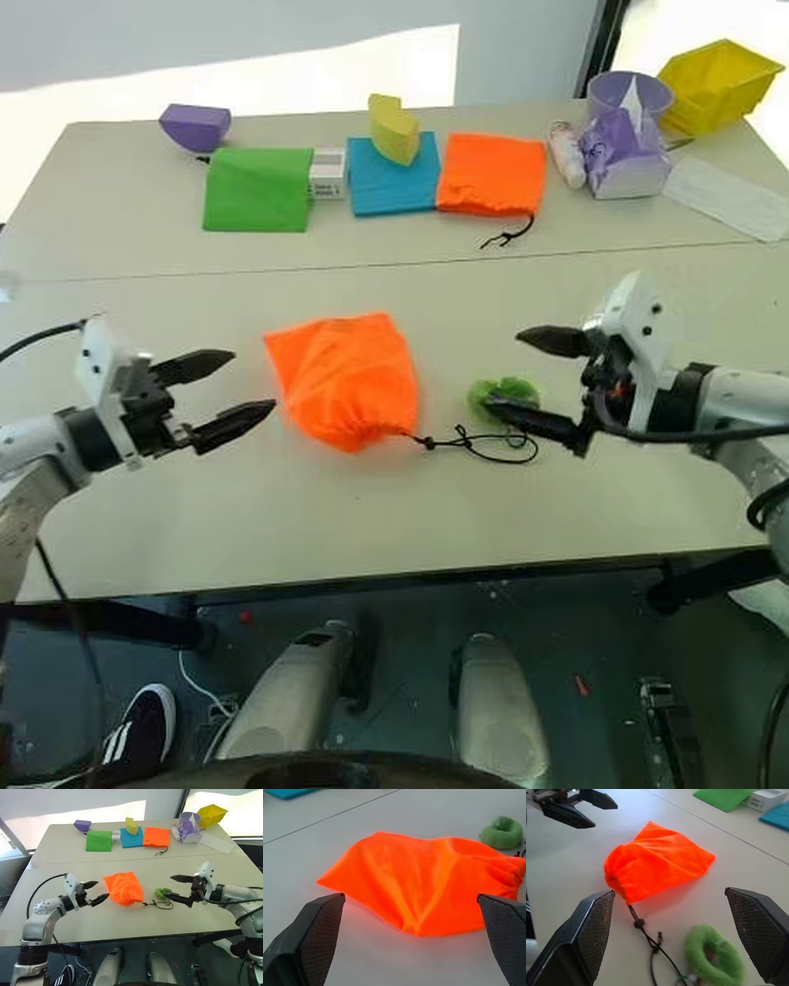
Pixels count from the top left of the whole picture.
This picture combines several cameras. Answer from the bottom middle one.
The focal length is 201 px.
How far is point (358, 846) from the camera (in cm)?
21.0
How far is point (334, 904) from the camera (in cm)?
8.8
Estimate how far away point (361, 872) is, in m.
0.194
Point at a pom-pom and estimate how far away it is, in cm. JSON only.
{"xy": [501, 832], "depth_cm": 27.0}
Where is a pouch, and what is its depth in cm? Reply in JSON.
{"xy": [434, 880], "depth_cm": 17.8}
